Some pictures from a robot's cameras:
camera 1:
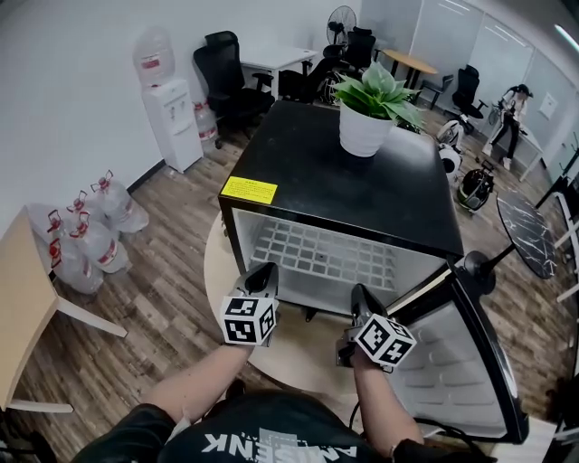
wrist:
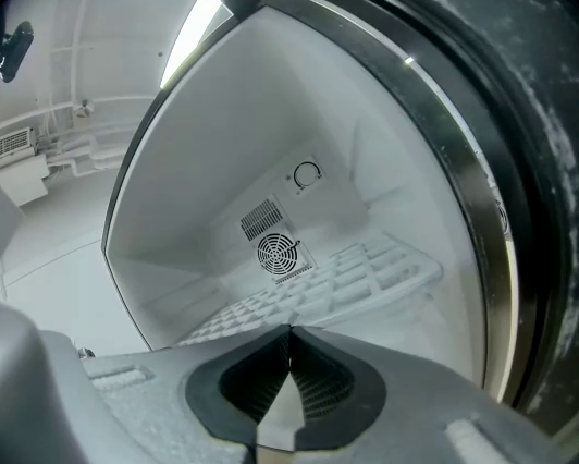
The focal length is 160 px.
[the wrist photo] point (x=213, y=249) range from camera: 0.366 meters
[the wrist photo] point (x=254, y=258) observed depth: 0.329 meters
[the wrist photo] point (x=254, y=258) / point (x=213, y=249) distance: 0.114 meters
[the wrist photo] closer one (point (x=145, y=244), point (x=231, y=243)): Point (x=145, y=244)
